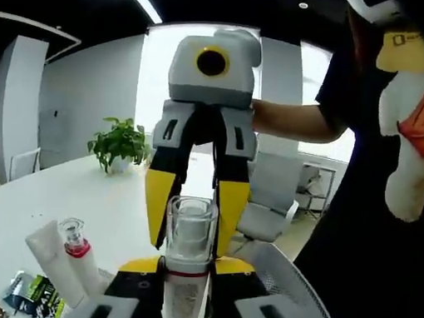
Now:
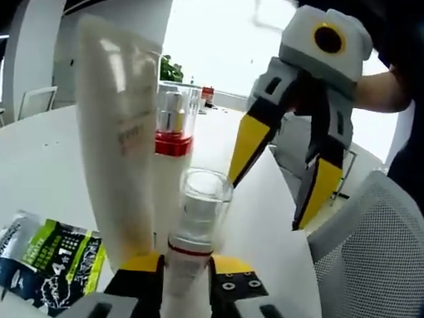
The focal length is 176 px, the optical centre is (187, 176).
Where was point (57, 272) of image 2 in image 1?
[43, 302]
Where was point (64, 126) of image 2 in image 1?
[46, 196]
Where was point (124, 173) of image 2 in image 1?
[52, 270]
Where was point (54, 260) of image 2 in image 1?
[42, 296]
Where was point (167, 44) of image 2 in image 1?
[140, 94]
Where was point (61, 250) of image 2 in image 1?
[45, 292]
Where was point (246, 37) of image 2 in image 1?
hidden
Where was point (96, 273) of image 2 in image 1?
[62, 304]
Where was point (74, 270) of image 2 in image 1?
[52, 301]
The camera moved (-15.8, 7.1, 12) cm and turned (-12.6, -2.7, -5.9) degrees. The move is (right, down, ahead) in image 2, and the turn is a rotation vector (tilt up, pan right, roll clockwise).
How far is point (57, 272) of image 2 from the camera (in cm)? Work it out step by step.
Same point in image 1: (43, 302)
Lens distortion: too large to triangulate
Estimated depth ~ 12.0 cm
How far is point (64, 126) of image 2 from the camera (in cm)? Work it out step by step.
Same point in image 1: (46, 196)
Lens distortion: too large to triangulate
Estimated depth ~ 50.4 cm
